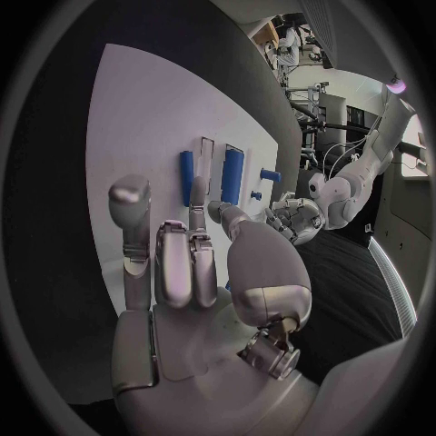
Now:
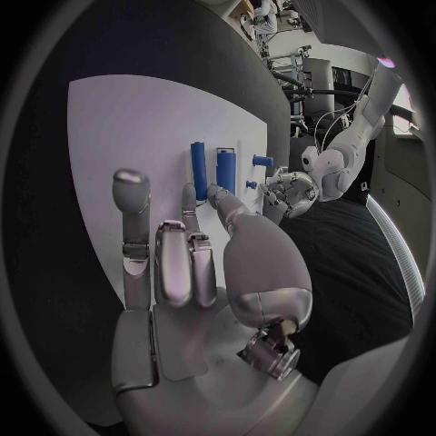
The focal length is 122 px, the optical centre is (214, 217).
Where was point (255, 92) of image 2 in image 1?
[270, 110]
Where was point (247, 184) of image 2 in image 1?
[252, 195]
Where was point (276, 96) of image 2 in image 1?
[290, 121]
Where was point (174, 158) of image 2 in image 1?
[183, 141]
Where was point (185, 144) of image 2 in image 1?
[196, 133]
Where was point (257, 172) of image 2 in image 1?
[264, 185]
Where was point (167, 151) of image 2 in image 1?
[178, 132]
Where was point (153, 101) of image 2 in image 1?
[172, 83]
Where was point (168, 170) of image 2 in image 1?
[175, 150]
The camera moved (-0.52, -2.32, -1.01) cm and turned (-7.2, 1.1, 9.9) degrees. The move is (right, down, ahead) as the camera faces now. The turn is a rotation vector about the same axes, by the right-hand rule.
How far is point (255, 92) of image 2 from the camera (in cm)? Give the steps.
Match in image 1: (270, 110)
Lens distortion: too large to triangulate
Depth by eye ≈ 22.2 cm
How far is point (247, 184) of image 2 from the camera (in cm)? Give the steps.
Match in image 1: (252, 195)
Lens distortion: too large to triangulate
Depth by eye ≈ 23.8 cm
